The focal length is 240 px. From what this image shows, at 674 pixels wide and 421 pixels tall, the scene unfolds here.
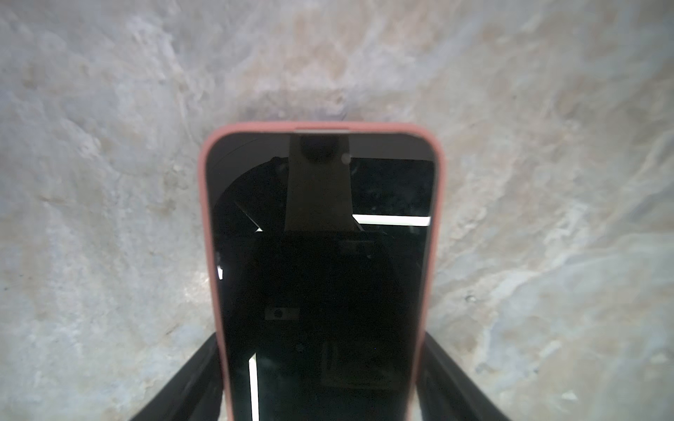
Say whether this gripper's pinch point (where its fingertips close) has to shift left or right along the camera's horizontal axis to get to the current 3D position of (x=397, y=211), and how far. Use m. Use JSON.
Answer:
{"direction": "right", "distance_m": 0.028}

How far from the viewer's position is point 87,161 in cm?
8.5

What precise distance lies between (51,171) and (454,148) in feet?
0.48

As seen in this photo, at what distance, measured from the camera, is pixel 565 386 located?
0.367 ft

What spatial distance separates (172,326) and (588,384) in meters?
0.19

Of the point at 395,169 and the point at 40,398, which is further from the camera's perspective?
the point at 40,398

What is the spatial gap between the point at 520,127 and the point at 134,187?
0.14 metres

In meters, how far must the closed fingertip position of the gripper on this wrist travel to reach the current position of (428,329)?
0.05

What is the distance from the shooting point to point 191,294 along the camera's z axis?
9.8cm

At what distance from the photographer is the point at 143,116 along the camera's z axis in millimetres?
82

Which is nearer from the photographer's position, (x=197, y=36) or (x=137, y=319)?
(x=197, y=36)

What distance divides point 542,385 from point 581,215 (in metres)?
0.08

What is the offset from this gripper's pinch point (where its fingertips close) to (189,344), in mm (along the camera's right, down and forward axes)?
(-56, 4, 9)

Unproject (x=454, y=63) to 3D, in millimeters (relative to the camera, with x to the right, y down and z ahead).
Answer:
(46, -47, 79)

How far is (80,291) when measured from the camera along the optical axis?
0.10 m

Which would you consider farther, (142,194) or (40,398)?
(40,398)

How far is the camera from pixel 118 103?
81 mm

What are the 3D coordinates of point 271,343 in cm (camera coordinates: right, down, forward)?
(-1.8, 4.8, 9.1)

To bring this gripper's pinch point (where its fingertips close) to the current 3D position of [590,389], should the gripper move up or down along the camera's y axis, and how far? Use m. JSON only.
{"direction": "down", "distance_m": 0.029}

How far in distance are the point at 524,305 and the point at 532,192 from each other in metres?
0.05

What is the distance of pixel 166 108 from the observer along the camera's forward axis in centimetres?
8.1

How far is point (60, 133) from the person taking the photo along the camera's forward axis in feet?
0.27

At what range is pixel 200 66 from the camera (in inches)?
3.09

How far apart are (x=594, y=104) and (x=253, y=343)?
0.486 feet

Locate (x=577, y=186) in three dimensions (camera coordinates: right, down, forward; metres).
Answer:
(0.098, -0.009, 0.090)
